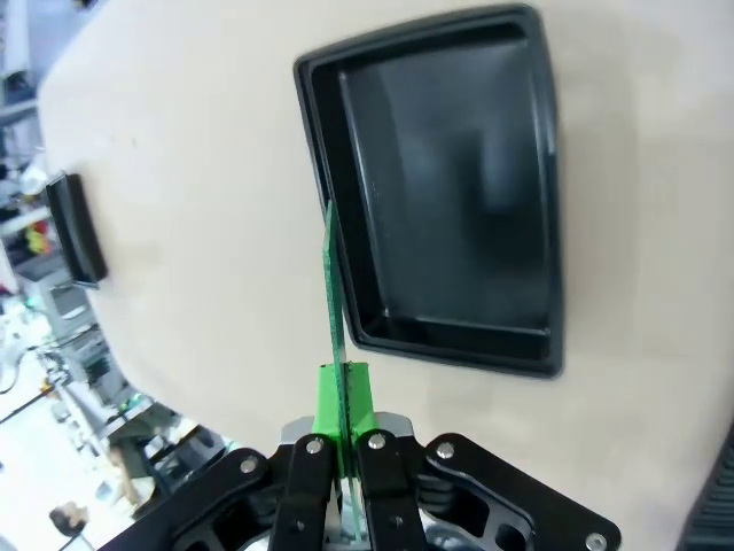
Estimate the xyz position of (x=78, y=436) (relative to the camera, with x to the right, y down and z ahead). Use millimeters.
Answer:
(-1645, 872, 1846)

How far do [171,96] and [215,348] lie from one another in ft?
0.90

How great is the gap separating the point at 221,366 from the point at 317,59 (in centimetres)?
36.4

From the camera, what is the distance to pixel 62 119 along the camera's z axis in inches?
18.81

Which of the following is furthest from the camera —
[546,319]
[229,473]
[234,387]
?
[234,387]

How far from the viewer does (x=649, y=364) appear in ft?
0.67

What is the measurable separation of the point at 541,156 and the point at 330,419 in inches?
6.41

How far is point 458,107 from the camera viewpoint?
0.680 ft

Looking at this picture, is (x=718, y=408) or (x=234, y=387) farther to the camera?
(x=234, y=387)

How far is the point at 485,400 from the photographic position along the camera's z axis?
279mm

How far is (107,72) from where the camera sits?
370mm

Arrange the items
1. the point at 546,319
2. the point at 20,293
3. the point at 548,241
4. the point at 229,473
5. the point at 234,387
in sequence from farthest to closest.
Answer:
the point at 20,293
the point at 234,387
the point at 546,319
the point at 548,241
the point at 229,473

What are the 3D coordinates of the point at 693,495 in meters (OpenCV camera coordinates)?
(0.240, 0.157, 0.210)

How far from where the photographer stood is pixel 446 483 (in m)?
0.10

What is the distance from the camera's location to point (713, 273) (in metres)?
0.17

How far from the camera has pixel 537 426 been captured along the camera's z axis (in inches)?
10.39

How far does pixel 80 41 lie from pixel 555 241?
58.1 centimetres

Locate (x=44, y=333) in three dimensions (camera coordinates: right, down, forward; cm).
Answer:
(-172.9, 26.9, 173.4)

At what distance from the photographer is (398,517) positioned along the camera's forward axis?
8.0 cm

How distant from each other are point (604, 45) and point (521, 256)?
0.12 meters

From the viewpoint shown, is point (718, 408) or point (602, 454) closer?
point (718, 408)

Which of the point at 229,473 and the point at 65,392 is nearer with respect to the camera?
the point at 229,473

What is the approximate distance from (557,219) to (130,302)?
1.884ft
